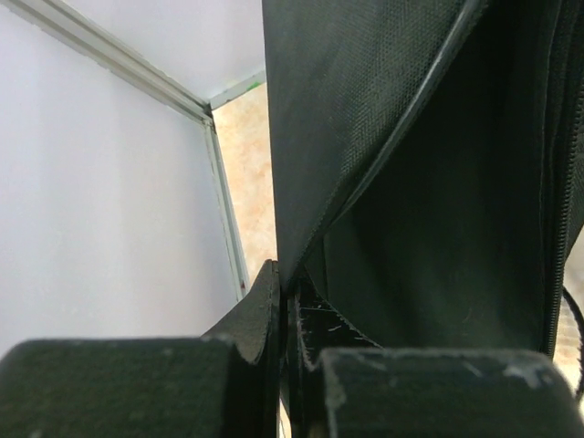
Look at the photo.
please estimate depth for the spot at pixel (223, 176)
A: 38.1 cm
B: 66.9 cm
B
How distant is the spot at pixel (236, 281) from the spot at pixel (41, 161)?
A: 32.6 cm
B: 21.7 cm
C: 49.1 cm
A
Along the camera's depth axis, how much farther is the spot at pixel (236, 281) than the spot at pixel (41, 161)?
A: 38.7 cm
B: 22.3 cm
C: 12.9 cm
D: 7.4 cm
B
